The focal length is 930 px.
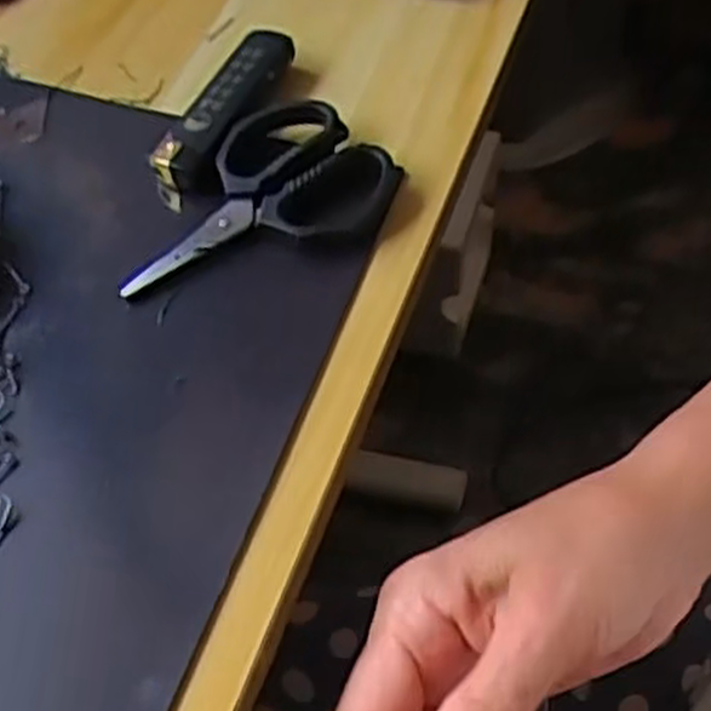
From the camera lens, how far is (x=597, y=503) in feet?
0.879

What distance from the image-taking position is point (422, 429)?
1232mm

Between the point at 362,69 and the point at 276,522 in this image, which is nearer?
the point at 276,522

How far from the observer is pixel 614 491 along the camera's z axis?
27.3 centimetres

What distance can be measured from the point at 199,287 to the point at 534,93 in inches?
48.92

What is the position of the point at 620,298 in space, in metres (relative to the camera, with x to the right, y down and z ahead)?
(0.403, -0.081, 1.415)

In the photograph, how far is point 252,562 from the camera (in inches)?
10.24

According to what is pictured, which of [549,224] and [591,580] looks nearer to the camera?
[591,580]

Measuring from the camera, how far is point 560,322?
1.388m

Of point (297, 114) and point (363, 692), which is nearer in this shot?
point (363, 692)

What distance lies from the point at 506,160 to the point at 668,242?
294mm

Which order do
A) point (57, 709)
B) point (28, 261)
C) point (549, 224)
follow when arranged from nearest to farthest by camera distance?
point (57, 709) → point (28, 261) → point (549, 224)

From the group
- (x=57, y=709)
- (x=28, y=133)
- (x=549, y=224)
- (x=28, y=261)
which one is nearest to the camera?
(x=57, y=709)

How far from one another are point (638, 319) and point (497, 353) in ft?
0.751

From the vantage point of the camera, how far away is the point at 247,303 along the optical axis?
320 mm

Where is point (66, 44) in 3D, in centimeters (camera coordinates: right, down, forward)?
(-11.2, -11.8, 40.1)

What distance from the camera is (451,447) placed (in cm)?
122.8

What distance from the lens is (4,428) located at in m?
0.292

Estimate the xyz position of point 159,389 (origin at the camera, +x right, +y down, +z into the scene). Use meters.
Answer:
(-0.061, 0.012, 0.300)

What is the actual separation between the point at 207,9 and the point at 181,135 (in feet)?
0.335

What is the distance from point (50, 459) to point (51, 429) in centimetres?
1.1

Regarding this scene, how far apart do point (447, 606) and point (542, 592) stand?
2.8cm

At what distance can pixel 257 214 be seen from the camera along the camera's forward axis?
0.334 m
